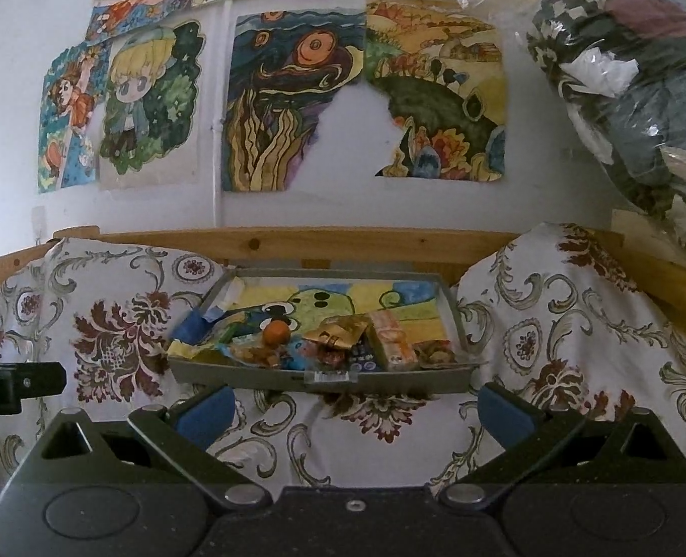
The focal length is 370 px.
Prompt: Locate a shallow grey tray with one point. Don't guess: give "None" if it isn't shown.
Response: column 261, row 376

Prompt: Locate the small orange ball with one point. Don't guess: give "None" if it isn't shown.
Response: column 277, row 332

Prompt: How far back from the lens is the white floral cloth at column 116, row 321? Round it. Don't guess: give "None" if it isn't shown.
Response: 45 cm

